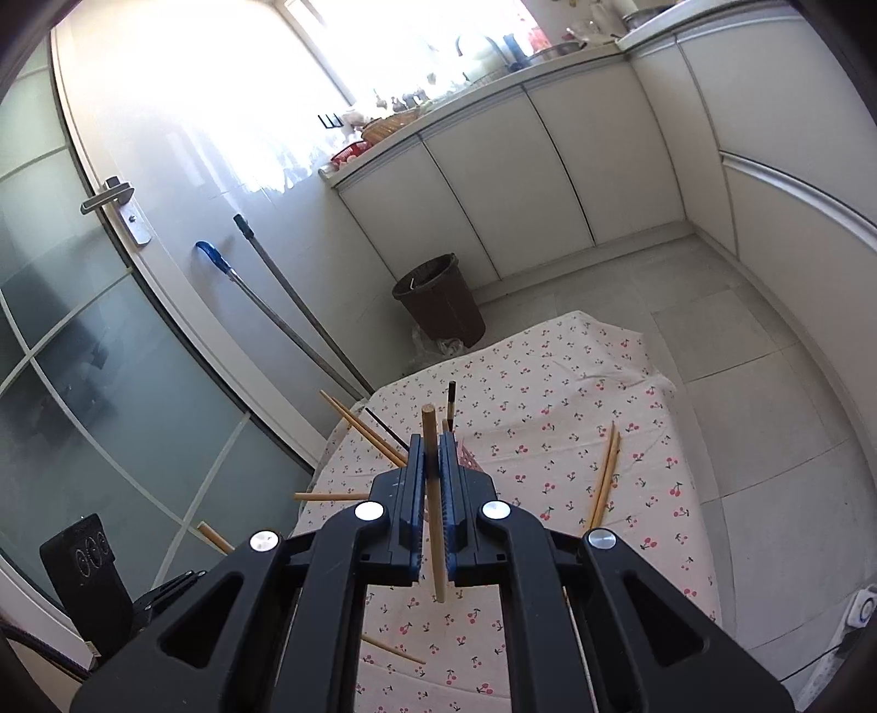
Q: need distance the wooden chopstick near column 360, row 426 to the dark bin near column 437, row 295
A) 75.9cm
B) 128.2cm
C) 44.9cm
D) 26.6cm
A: A) 75.9cm
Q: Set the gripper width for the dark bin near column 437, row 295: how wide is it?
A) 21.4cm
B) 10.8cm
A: A) 21.4cm
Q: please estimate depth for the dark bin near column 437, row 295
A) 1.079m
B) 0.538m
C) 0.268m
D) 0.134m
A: A) 1.079m
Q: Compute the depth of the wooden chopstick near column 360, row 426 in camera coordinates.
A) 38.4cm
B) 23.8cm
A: A) 38.4cm
